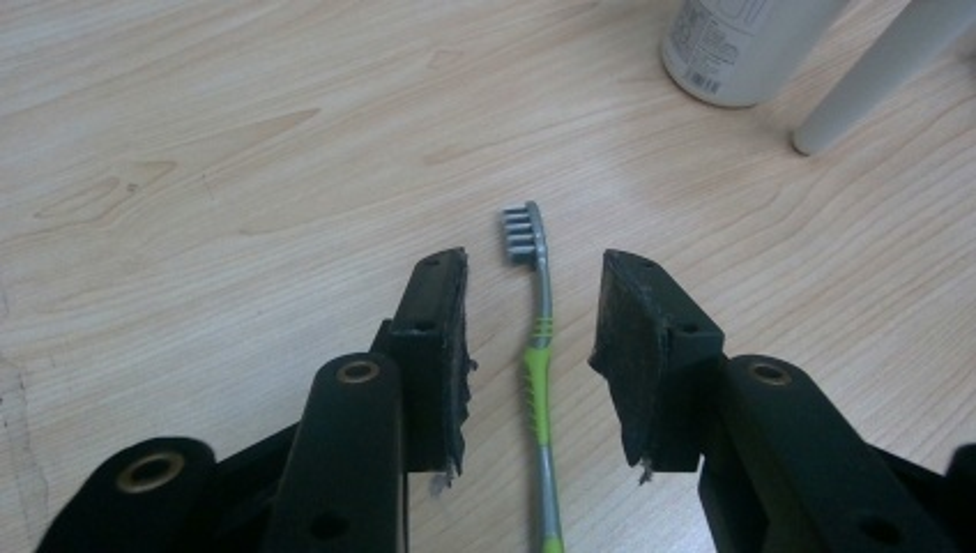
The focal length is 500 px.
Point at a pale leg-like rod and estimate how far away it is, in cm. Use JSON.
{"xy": [875, 79], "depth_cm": 21.2}
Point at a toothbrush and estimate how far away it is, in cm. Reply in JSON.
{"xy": [537, 346], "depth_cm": 20.0}
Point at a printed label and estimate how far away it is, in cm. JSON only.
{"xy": [737, 44], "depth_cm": 23.2}
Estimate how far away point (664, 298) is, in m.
0.09
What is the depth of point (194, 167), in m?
0.24
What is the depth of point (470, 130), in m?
0.25
